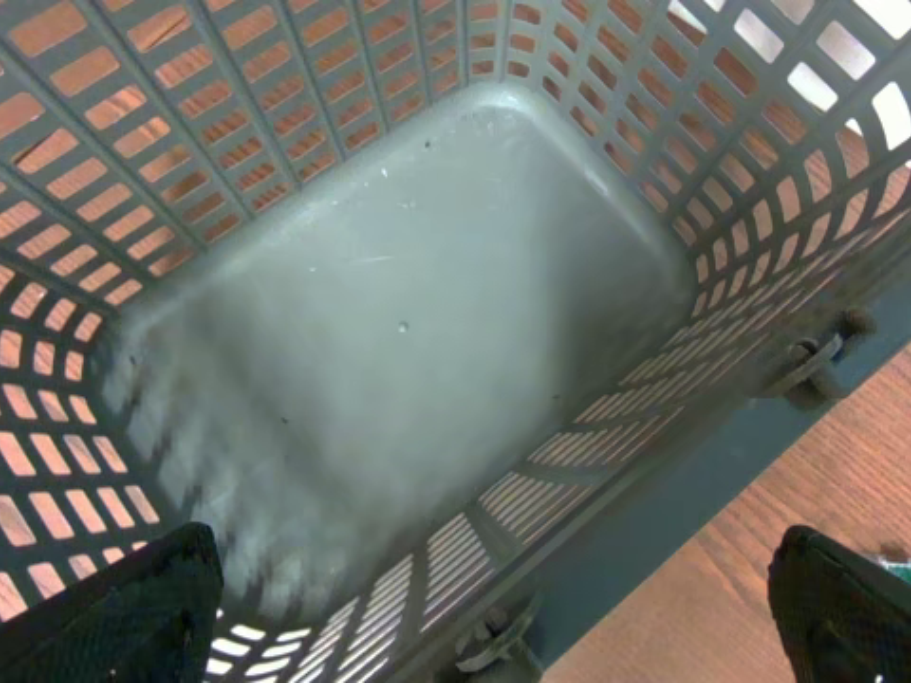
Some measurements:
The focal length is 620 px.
1. If we only count the gripper's forward direction, how far is the basket at (x=410, y=325) from the fingertips in millimetres?
298
2. With a tolerance of 49 mm, is the gripper pointed at the basket at (x=410, y=325)?
nope
